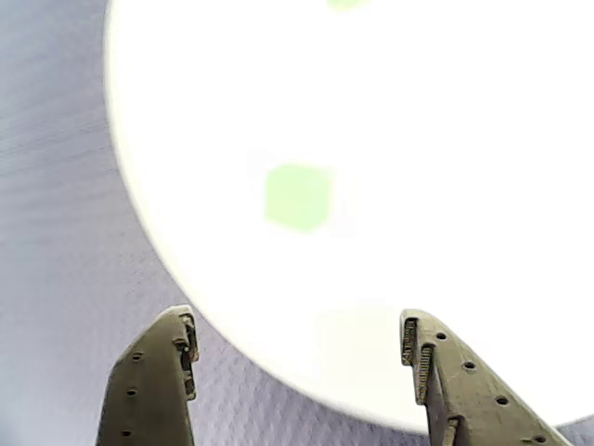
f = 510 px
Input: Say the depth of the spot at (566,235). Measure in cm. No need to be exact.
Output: Somewhere near 17cm.
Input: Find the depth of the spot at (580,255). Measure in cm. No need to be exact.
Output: Depth: 17cm.
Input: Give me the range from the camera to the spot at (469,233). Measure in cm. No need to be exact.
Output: That's 18cm.
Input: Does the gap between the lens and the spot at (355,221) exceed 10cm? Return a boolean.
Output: true
